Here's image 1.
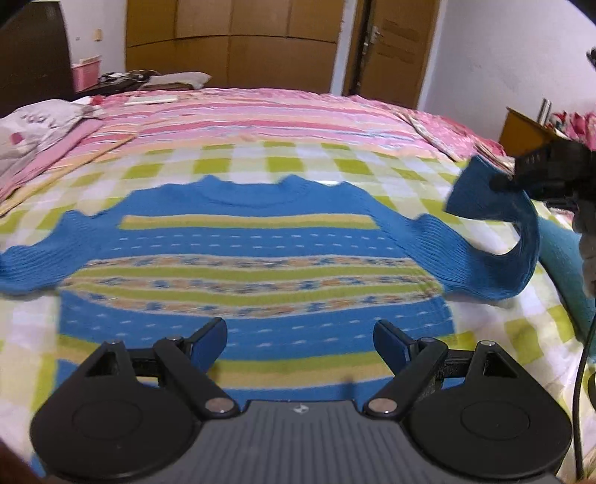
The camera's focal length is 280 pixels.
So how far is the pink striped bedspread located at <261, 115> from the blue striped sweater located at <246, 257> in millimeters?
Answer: 558 mm.
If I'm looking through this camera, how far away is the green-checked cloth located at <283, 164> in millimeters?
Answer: 414 mm.
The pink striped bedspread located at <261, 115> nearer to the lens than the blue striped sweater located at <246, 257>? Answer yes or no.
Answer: No.
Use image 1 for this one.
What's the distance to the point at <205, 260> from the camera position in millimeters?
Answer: 243 mm.
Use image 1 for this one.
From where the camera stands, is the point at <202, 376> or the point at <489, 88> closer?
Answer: The point at <202, 376>.
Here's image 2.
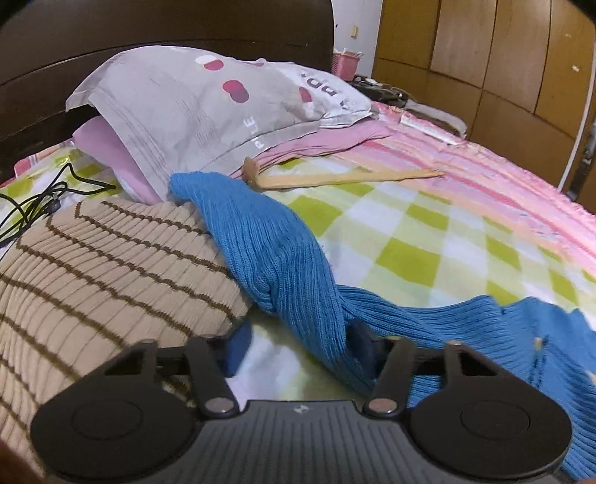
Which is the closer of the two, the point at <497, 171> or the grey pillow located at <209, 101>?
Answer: The grey pillow located at <209, 101>.
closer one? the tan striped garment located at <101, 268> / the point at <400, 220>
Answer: The tan striped garment located at <101, 268>.
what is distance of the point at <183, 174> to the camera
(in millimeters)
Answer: 237 mm.
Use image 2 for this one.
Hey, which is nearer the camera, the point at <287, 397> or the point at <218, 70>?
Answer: The point at <287, 397>.
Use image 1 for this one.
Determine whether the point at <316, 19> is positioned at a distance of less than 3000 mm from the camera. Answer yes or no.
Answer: Yes.
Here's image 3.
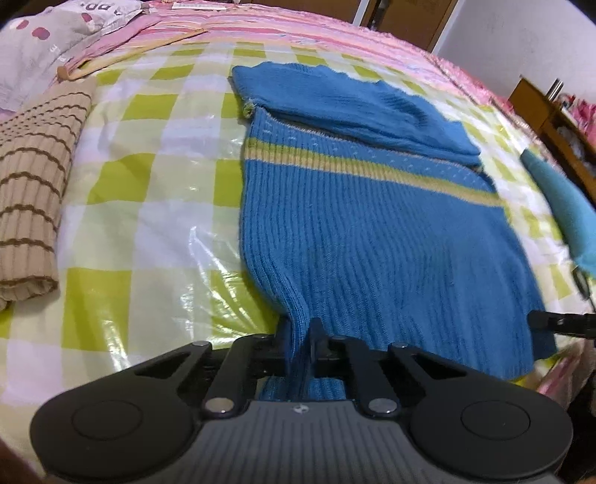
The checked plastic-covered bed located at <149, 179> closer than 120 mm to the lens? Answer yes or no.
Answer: No.
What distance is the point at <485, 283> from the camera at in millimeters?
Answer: 220 mm.
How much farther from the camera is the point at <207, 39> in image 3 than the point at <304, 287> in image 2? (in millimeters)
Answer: 280 mm.
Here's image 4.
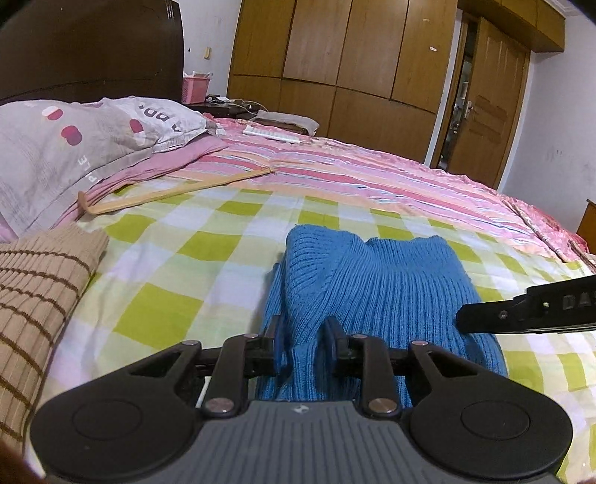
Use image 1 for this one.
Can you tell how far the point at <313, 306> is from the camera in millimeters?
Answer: 220 mm.
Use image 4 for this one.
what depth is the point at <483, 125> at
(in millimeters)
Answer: 2079 mm.
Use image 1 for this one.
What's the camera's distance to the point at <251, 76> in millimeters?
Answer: 1783 mm.
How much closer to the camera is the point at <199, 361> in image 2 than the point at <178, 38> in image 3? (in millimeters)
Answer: 358 mm.
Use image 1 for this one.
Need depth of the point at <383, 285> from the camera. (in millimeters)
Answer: 243 mm.
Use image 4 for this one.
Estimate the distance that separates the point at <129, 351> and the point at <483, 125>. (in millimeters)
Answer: 3060 mm.
